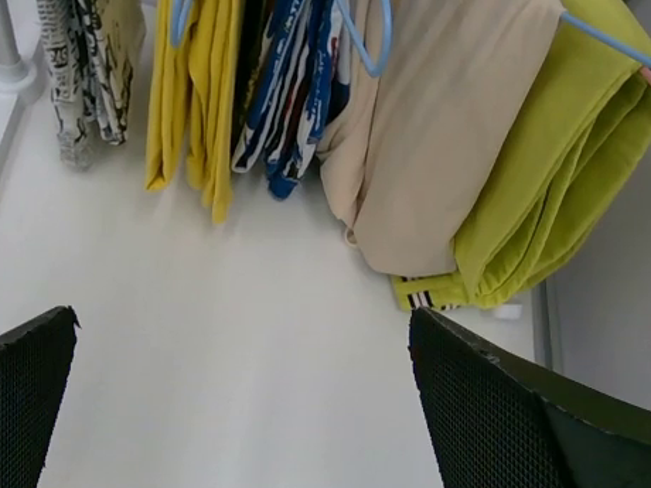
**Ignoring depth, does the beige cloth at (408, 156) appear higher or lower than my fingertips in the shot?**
higher

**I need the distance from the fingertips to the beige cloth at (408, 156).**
~33.1 centimetres

